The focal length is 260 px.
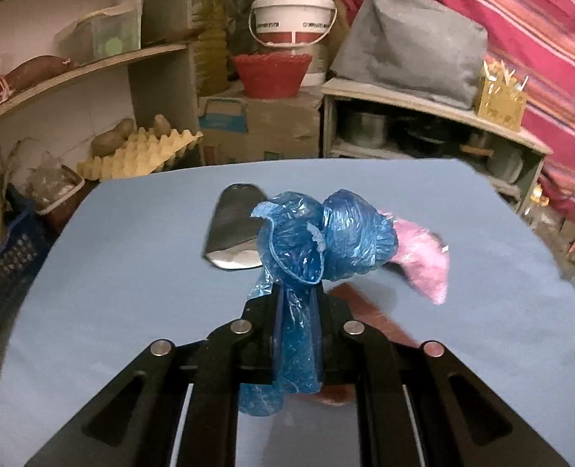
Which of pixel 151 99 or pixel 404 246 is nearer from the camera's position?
pixel 404 246

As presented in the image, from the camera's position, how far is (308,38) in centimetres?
67.1

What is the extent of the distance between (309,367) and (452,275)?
0.691 ft

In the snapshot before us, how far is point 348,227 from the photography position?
0.12 m

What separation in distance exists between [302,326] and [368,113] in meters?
0.78

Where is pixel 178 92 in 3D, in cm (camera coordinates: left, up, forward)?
(30.9, 38.6, 60.1)

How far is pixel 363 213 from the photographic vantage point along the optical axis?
0.13 metres

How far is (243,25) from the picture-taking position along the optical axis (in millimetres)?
725

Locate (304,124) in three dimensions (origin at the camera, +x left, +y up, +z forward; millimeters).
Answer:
(-40, 264, 589)

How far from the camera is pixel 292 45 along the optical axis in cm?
68.6

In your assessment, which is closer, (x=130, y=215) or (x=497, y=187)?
(x=130, y=215)

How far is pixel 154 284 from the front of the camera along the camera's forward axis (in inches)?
9.14

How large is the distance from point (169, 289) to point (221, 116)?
0.57 meters

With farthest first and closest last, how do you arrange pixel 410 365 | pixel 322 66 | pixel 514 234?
pixel 322 66 > pixel 514 234 > pixel 410 365

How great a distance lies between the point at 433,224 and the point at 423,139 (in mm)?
527

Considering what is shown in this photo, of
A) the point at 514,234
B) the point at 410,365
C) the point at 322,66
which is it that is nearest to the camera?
the point at 410,365

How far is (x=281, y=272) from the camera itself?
10.9 cm

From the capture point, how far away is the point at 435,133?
2.237 ft

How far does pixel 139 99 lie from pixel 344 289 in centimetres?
82.8

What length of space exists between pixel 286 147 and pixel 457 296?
21.32 inches

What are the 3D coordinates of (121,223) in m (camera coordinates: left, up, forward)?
(0.224, 0.009, 0.299)

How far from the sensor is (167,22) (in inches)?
18.06
